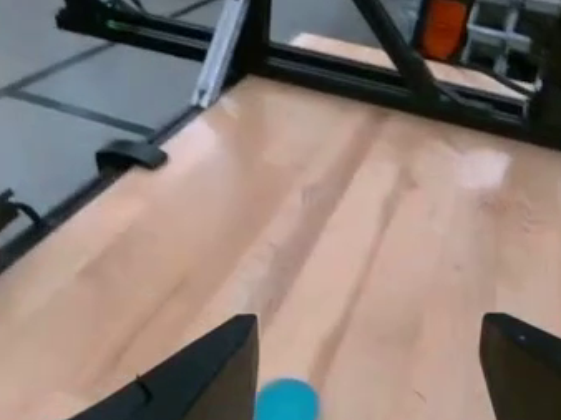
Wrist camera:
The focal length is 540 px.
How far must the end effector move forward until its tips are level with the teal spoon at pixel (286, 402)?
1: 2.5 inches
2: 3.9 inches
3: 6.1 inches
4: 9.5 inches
3
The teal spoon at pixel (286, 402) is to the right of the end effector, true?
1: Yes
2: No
2
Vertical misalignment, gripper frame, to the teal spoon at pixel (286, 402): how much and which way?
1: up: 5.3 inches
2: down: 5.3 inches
2
